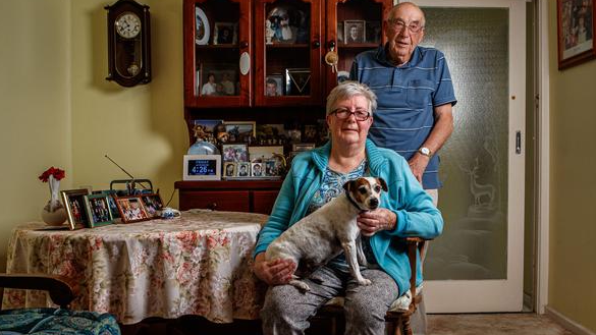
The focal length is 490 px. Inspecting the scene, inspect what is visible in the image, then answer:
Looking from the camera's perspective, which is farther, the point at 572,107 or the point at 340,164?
the point at 572,107

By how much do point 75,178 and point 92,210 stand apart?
1458mm

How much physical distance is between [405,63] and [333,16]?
29.8 inches

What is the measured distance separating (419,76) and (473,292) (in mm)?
1625

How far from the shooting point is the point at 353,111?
1718mm

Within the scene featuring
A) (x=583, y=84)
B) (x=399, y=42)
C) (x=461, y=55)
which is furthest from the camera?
(x=461, y=55)

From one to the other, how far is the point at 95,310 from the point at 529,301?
276cm

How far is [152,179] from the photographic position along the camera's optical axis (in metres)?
3.12

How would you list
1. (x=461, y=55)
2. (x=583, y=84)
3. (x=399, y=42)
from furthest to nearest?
(x=461, y=55), (x=583, y=84), (x=399, y=42)

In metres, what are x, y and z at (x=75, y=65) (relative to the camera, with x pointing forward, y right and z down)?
(3.13, -1.40, -0.64)

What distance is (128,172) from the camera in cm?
312

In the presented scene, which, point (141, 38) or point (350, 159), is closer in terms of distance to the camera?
point (350, 159)

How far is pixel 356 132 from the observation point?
173 centimetres

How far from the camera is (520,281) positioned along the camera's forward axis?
3126 millimetres

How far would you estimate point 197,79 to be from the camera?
9.48 feet

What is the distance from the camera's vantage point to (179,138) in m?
3.13

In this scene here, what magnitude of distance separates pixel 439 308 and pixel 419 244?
59.9 inches

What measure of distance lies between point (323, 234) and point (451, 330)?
1.59 metres

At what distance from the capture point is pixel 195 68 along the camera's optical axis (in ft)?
9.38

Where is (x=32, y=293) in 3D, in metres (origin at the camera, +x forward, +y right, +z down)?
(1.73, -0.93, 0.44)

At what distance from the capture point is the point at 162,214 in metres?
2.08

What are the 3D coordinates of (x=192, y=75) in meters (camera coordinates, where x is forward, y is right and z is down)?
(2.85, -0.61, -0.53)

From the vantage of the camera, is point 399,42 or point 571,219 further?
point 571,219
